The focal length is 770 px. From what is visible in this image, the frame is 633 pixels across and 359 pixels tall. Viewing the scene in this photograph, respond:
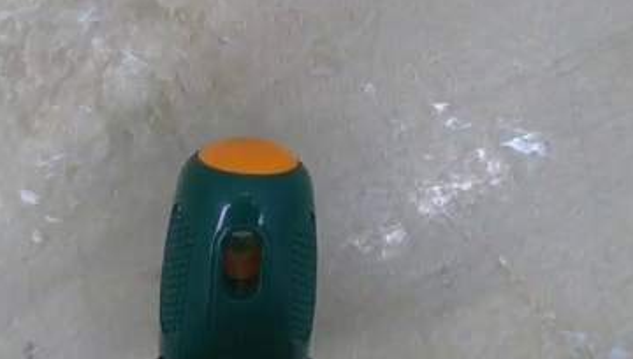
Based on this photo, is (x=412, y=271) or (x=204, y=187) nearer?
(x=204, y=187)

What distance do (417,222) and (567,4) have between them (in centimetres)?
5.0

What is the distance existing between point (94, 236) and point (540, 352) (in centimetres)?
9.9

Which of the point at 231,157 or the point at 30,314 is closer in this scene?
the point at 231,157

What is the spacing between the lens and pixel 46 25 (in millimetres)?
139

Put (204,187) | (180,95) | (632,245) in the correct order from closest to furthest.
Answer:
(204,187) < (180,95) < (632,245)

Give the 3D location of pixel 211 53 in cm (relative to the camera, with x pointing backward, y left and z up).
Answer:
(-14.5, 2.0, 2.3)

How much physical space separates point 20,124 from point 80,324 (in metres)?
0.042

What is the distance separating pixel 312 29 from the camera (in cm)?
14.7

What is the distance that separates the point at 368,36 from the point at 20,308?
88 mm

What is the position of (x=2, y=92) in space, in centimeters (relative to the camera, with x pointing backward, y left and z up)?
(-14.1, 5.9, 1.6)

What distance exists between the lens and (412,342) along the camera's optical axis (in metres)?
0.164

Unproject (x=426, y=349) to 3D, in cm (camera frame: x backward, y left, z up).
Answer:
(-16.5, -2.3, -3.7)

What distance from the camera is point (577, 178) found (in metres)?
0.161

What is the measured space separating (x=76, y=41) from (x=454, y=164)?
77mm

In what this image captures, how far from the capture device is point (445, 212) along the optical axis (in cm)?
15.9

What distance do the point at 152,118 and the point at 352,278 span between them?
5.2 cm

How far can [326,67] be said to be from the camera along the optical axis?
14.9cm

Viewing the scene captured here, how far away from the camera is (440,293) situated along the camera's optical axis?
0.533 ft

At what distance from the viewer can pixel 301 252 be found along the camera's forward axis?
0.126m

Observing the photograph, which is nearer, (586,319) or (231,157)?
(231,157)

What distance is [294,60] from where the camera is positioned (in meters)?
0.148

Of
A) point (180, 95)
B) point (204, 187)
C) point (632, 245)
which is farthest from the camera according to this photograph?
point (632, 245)
